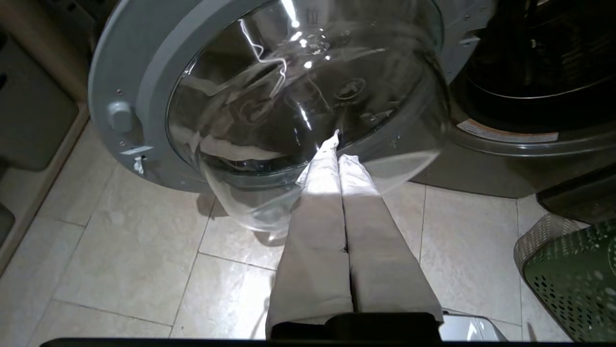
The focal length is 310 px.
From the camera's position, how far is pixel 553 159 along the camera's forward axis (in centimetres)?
83.4

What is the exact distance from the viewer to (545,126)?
777mm

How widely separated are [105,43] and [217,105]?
0.344 ft

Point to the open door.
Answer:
[269, 111]

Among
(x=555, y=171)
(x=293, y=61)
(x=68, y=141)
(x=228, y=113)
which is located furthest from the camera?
(x=68, y=141)

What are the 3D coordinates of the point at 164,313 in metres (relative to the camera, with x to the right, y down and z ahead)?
(-0.410, 0.389, 0.903)

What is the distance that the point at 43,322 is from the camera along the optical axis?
0.875 meters

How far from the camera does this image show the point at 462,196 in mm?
1111

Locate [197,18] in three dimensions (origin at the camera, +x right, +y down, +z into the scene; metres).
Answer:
(-0.089, -0.129, 0.255)

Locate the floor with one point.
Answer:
[120,269]

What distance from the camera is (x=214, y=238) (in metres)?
0.982

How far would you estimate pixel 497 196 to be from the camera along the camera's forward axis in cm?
111.8

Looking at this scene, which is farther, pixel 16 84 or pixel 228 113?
pixel 16 84

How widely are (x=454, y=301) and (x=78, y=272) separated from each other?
1.136 metres

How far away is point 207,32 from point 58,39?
0.737 metres

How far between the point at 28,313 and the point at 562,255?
4.943 ft

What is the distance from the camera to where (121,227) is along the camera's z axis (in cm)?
96.9

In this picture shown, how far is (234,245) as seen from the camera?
981mm

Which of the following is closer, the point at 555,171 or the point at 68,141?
the point at 555,171
